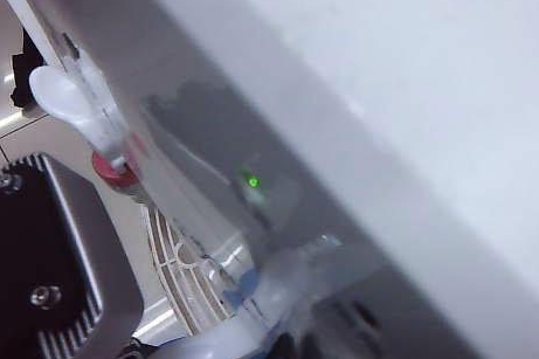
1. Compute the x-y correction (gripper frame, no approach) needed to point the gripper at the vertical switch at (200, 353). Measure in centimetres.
4.3 left / 8.6 down
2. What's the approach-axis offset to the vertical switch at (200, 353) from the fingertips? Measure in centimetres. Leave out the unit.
5.8
